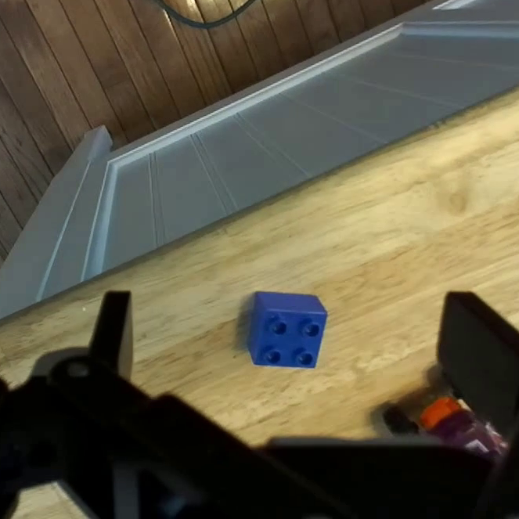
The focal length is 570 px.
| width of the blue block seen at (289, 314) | 34 mm |
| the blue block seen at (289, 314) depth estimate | 269 mm |
